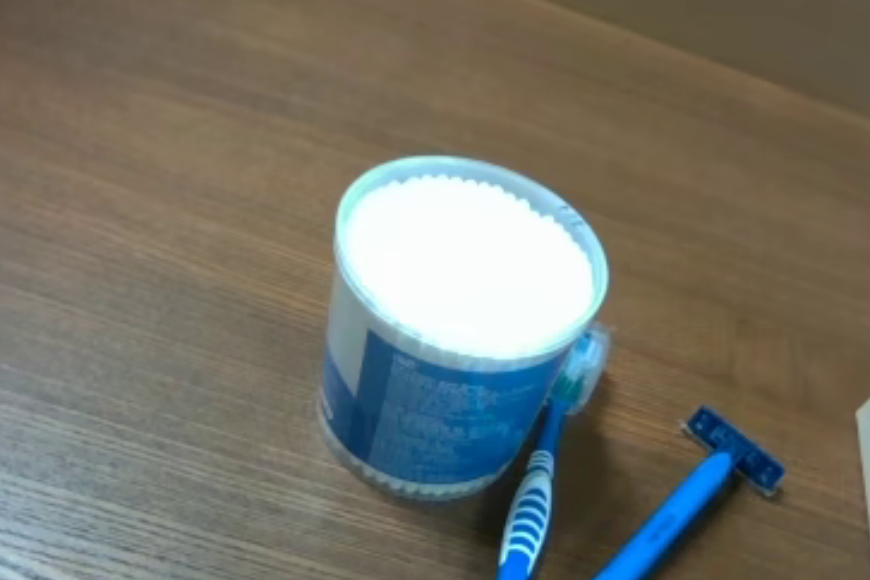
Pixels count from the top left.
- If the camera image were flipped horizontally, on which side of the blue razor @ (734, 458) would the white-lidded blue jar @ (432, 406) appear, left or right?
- Right
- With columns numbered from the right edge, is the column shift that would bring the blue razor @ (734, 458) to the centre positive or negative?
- Positive
